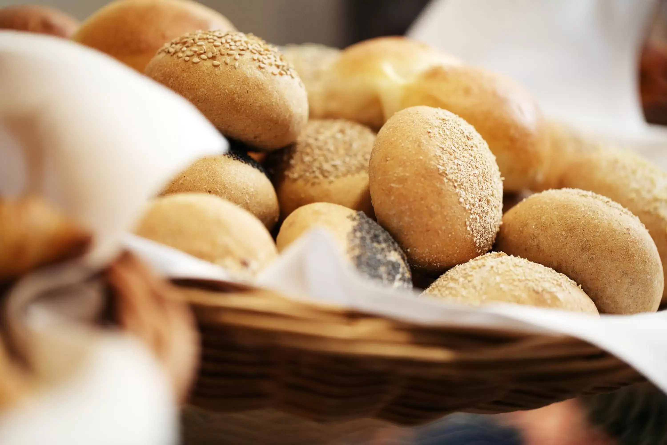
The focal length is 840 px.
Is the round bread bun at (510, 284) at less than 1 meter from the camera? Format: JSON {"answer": true}
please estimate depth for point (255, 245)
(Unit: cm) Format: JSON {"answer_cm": 45}
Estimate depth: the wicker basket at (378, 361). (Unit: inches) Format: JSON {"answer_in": 16}
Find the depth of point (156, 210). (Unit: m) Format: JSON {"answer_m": 0.45}
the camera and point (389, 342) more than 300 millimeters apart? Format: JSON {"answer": true}
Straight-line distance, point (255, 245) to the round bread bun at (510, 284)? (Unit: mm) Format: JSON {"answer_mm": 145}
